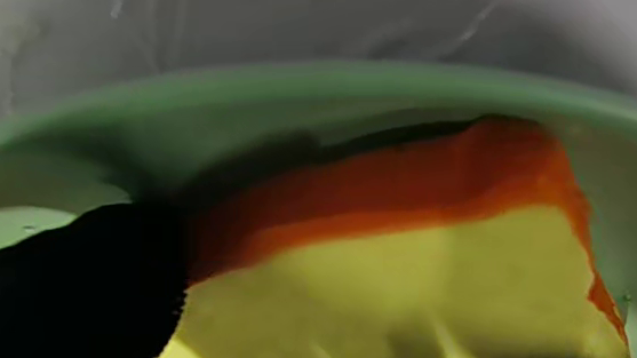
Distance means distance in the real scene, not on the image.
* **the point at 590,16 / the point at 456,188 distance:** 2.8 centimeters
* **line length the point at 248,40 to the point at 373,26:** 1.6 centimeters
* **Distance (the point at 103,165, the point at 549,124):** 6.0 centimeters
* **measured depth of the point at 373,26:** 8.3 centimeters
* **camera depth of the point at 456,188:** 7.7 centimeters
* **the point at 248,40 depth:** 8.5 centimeters
